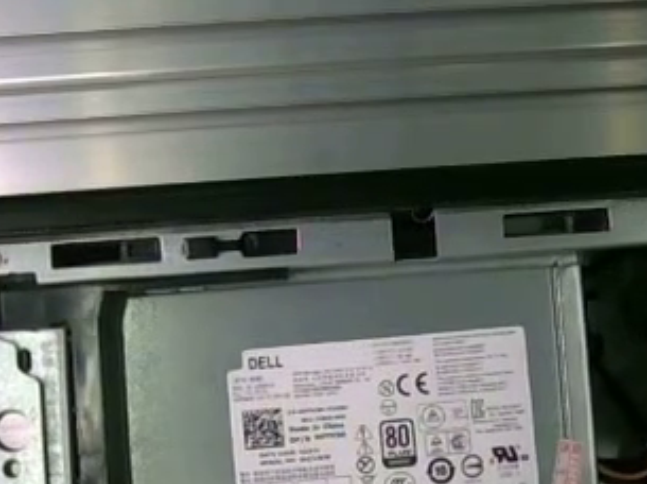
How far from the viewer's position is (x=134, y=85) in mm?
388

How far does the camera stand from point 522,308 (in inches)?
8.53

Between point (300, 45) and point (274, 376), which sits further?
point (300, 45)

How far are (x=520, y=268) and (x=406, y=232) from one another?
0.033 metres

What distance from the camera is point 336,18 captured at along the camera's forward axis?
0.395m

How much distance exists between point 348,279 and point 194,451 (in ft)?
0.194

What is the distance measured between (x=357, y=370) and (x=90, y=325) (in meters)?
0.068

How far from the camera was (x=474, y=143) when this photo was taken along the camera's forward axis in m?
0.388

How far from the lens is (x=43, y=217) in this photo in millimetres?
206

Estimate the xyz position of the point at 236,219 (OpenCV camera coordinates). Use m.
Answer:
(-0.021, -0.005, 0.208)

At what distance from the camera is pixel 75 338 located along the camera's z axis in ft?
0.672

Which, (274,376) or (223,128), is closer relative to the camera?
(274,376)

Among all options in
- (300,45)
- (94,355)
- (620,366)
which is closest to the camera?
(94,355)

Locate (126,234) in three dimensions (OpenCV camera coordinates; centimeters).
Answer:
(-4.8, -0.1, 20.8)

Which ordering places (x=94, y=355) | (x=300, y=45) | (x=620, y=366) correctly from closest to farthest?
(x=94, y=355) < (x=620, y=366) < (x=300, y=45)

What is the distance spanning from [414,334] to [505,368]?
2.5cm

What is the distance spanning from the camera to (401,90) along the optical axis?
1.281 feet

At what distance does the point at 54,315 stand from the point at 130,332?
1.9cm

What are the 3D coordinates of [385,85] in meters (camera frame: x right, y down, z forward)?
(0.028, -0.070, 0.391)

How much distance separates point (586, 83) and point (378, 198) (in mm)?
222

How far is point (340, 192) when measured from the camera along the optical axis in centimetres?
20.9

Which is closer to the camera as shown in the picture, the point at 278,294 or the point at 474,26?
the point at 278,294

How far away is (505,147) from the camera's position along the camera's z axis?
0.388m
